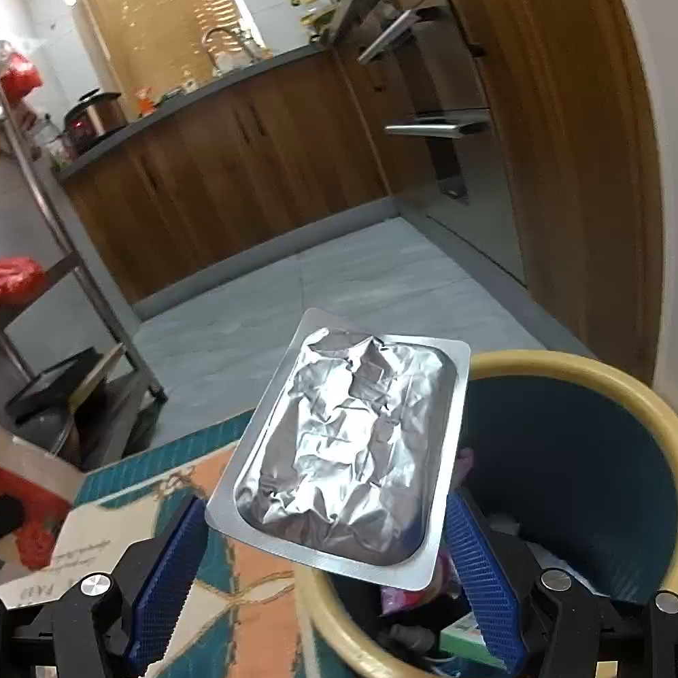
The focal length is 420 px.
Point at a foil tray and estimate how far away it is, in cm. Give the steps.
Position in the image: (348, 449)
Edges: (248, 425), (452, 470)
Span in pixels = sqrt((452 - 248)^2 + (470 - 425)^2) = 209 px
Physical span: about 6.4 cm
Depth = focal length * physical span / span in pixels = 420 * 6.4 / 209 = 12.9 cm
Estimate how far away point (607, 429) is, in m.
0.257
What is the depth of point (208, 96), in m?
1.220
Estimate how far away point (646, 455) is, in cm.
21.9
